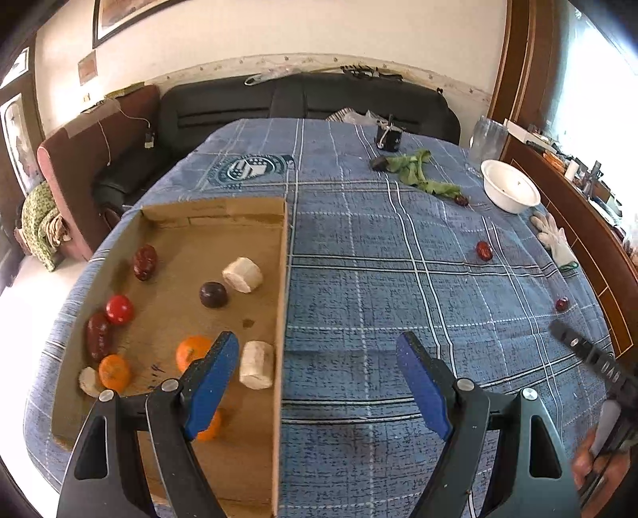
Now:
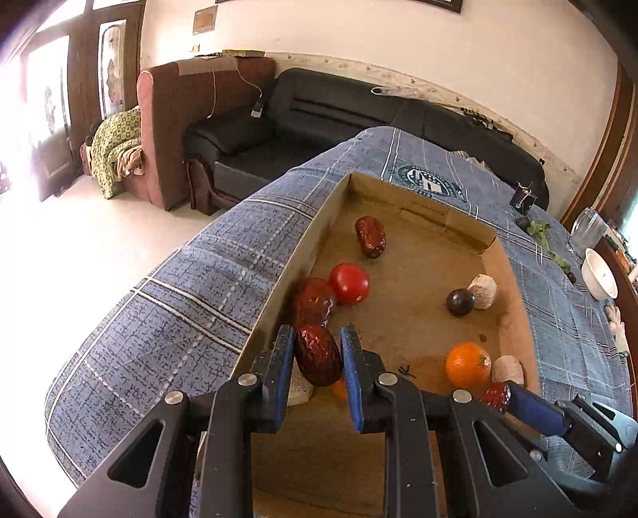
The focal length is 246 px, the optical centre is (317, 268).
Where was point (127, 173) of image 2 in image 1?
[58, 243]
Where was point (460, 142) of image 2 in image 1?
[345, 100]
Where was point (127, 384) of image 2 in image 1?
[43, 403]
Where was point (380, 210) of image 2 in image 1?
[175, 227]
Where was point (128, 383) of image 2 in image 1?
[43, 402]
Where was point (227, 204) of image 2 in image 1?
hidden
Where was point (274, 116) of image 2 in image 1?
[167, 140]
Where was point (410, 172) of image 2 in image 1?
[232, 166]
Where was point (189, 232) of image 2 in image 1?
hidden
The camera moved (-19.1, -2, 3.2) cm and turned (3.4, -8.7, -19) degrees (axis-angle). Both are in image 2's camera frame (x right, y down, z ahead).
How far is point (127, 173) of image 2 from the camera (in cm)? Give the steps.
Same point in image 1: (58, 243)
Lens distortion: too large to triangulate
Depth ≈ 113.8 cm
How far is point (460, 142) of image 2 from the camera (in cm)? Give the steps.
Same point in image 1: (345, 100)
Lens distortion: too large to triangulate
Depth ≈ 102.5 cm
